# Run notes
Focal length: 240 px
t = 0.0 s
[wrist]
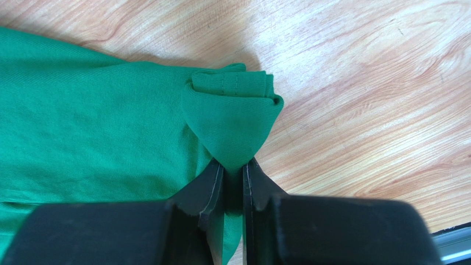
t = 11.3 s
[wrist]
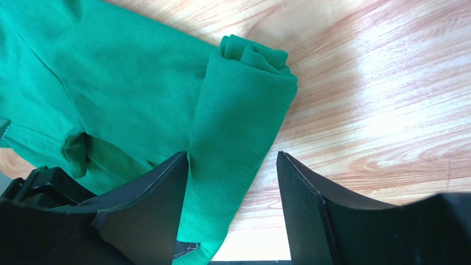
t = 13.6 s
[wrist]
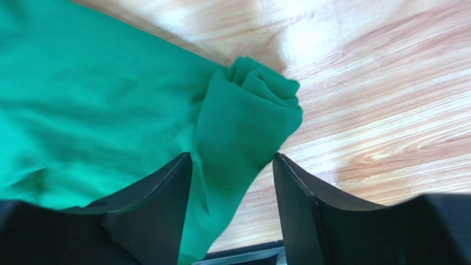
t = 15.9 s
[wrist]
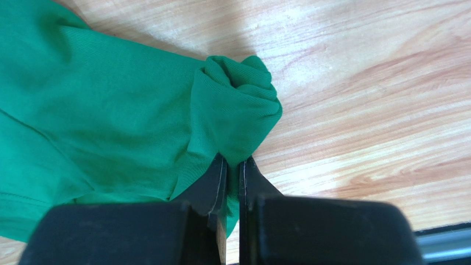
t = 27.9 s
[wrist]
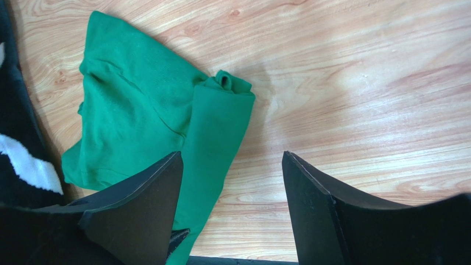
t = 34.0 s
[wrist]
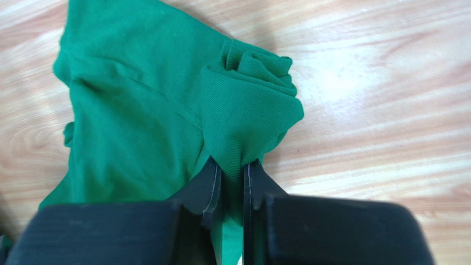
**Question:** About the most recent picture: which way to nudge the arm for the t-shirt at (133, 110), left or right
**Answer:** Left

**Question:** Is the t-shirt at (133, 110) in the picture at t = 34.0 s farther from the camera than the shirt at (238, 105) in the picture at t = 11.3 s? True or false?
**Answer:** True

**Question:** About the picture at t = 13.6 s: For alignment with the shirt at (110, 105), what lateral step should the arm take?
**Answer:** Left 3.1 inches

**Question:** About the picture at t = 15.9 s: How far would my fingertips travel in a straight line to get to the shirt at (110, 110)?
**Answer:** Roughly 3.4 inches

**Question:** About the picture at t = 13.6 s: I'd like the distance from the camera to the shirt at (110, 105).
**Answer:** Roughly 6.1 inches

